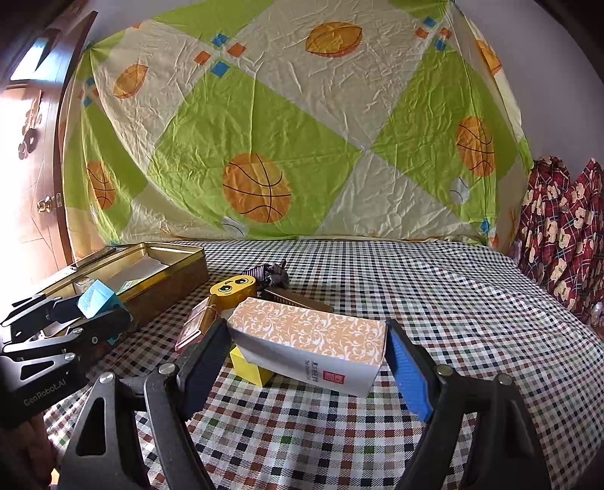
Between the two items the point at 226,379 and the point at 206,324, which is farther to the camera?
the point at 206,324

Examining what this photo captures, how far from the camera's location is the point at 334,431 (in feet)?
0.41

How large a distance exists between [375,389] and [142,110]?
72.9cm

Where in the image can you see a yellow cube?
(249, 368)

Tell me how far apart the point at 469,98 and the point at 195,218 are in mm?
774

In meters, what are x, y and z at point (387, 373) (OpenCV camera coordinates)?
(0.071, 0.098, 0.173)

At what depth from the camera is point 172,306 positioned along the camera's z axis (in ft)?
0.90

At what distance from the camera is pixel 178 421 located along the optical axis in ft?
0.15

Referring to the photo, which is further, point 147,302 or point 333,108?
point 333,108

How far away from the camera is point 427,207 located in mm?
475

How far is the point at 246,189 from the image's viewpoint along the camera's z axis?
48.1cm

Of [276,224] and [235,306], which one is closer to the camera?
[235,306]

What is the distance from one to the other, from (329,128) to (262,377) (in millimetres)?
463

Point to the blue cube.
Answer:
[96, 298]

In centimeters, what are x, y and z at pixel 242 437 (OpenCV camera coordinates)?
(-4.2, 12.0, 11.9)

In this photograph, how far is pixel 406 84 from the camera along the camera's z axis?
38.0cm

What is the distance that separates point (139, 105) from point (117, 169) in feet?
0.63

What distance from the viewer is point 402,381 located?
0.267 feet

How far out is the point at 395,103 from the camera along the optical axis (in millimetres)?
401
